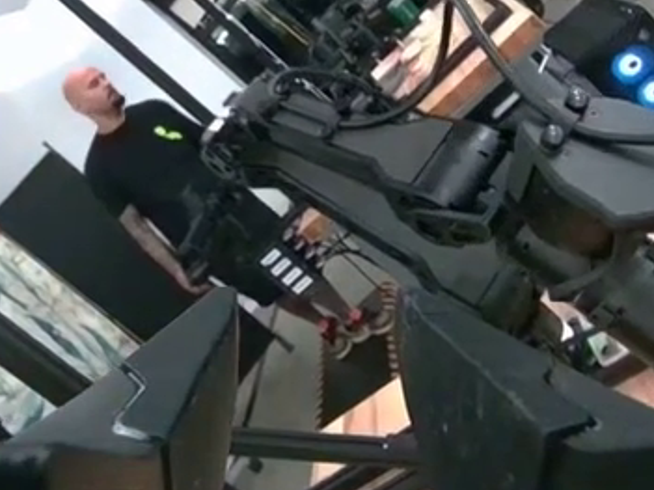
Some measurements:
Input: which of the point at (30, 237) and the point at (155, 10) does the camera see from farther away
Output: The point at (155, 10).
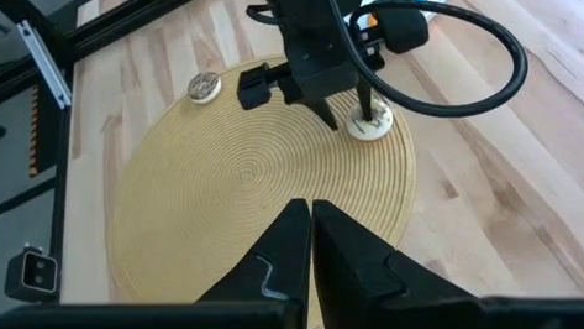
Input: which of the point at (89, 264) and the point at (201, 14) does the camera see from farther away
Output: The point at (201, 14).
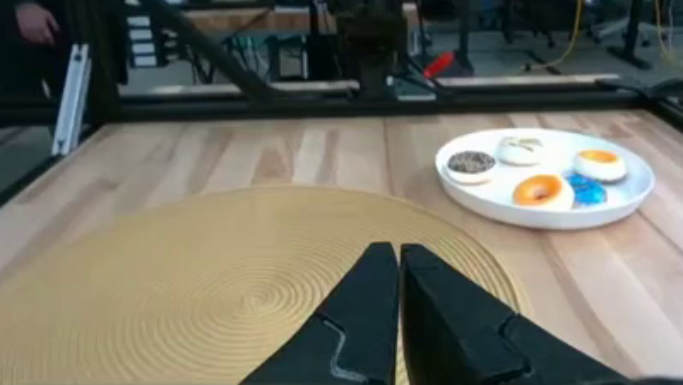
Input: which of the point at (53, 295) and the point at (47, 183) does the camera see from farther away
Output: The point at (47, 183).
